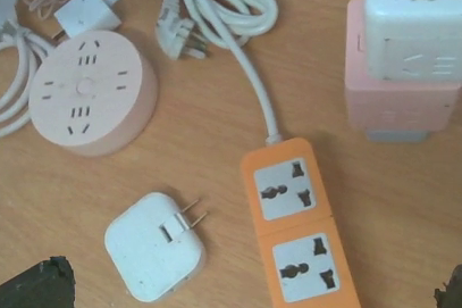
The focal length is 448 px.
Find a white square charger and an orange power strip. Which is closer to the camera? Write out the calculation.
White square charger: at (155, 243), depth ~ 30.4 cm
Orange power strip: at (308, 258), depth ~ 26.3 cm
Compare the depths: 26.3 < 30.4
Answer: orange power strip
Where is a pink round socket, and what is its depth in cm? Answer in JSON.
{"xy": [93, 90], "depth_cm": 34.5}
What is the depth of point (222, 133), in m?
0.34
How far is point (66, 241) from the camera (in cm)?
33.8
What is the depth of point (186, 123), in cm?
34.9
